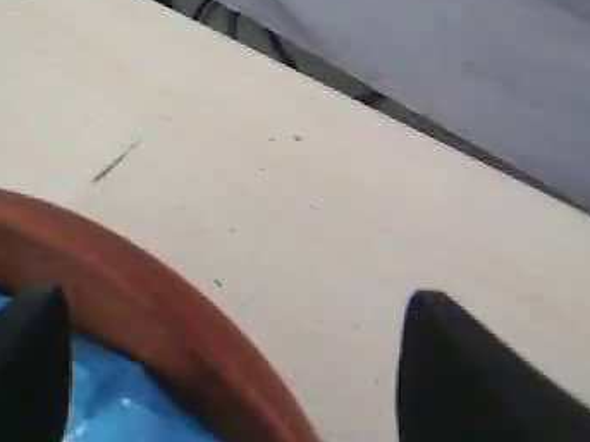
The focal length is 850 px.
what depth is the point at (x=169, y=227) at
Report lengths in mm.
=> 302mm
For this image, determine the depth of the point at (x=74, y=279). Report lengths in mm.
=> 166mm
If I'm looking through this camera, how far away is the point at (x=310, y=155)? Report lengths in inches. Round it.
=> 12in
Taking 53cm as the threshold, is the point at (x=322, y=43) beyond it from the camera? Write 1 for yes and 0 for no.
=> 1
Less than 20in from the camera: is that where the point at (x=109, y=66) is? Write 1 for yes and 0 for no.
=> 1
